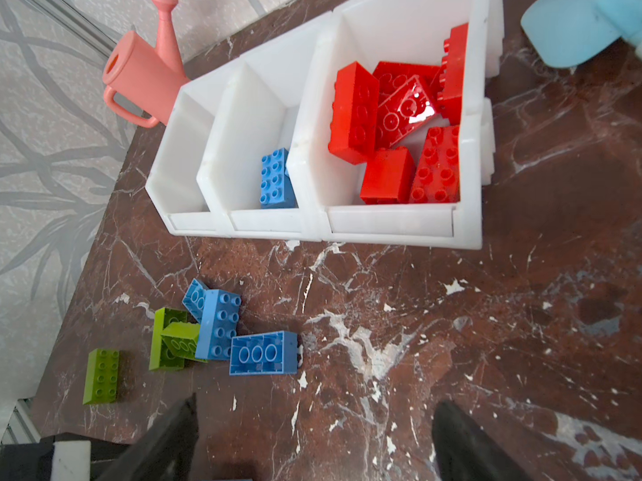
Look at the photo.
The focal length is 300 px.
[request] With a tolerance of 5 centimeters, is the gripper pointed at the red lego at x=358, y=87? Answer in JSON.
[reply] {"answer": false}
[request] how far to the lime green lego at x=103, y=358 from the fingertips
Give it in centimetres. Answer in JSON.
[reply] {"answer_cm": 44.3}
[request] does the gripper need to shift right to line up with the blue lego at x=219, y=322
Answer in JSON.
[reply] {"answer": false}
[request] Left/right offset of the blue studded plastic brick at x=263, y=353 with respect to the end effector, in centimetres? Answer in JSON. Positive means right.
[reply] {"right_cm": -3.8}
